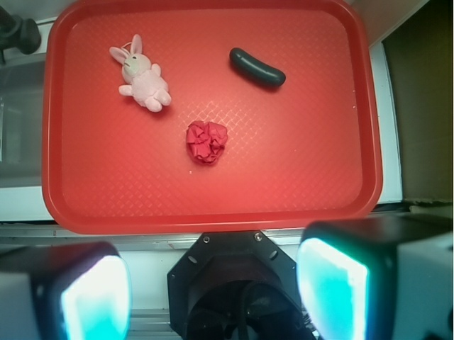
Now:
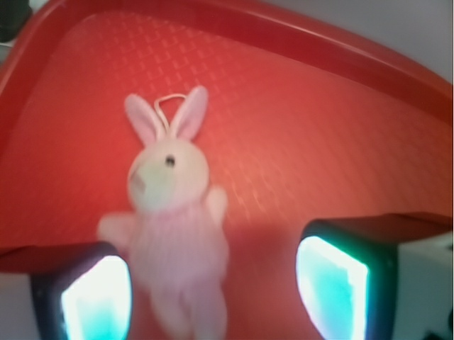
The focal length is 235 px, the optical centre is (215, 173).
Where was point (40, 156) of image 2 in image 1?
[81, 89]
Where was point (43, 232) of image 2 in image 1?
[96, 116]
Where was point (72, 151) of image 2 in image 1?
[95, 81]
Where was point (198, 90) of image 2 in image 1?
[135, 36]
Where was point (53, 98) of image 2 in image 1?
[76, 65]
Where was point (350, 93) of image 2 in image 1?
[199, 14]
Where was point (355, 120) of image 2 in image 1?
[204, 25]
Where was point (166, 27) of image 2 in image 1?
[111, 17]
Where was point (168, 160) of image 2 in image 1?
[133, 57]
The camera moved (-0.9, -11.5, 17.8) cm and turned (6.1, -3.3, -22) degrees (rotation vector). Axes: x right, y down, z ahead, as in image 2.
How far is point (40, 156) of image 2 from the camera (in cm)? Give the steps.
Same point in image 1: (81, 89)
Lens distortion: too large to triangulate
Depth by eye ~ 12.1 cm
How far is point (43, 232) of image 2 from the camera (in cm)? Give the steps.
Same point in image 1: (96, 116)
Lens distortion: too large to triangulate
Depth by eye ~ 11.4 cm
